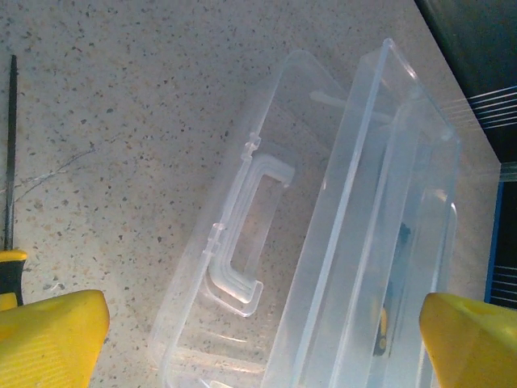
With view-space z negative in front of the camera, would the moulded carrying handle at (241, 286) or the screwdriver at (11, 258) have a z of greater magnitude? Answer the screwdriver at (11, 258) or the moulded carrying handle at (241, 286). the moulded carrying handle
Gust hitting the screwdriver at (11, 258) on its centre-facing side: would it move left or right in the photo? left
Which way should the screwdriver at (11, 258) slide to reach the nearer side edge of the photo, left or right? left
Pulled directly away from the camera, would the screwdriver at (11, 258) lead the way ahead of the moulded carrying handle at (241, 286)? no
